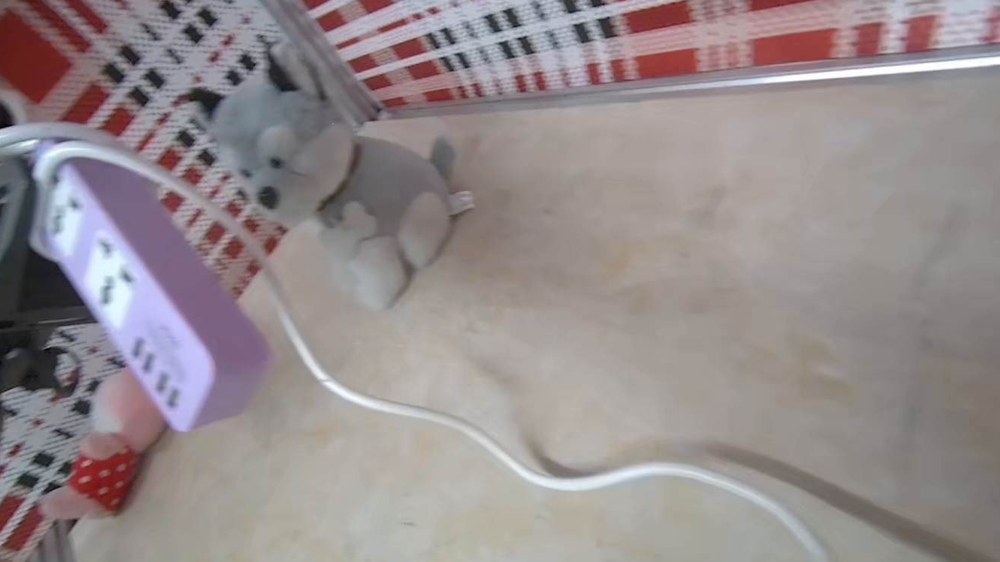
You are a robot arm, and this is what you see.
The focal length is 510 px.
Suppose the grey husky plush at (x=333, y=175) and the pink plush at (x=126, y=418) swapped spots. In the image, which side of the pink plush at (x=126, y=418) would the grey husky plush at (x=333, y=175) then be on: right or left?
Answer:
Left.
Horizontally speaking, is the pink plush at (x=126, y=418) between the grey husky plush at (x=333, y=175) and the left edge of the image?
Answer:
Yes.
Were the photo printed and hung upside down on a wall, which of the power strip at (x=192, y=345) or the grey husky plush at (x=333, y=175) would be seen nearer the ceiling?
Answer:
The power strip.
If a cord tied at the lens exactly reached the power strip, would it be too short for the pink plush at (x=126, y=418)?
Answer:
Yes.
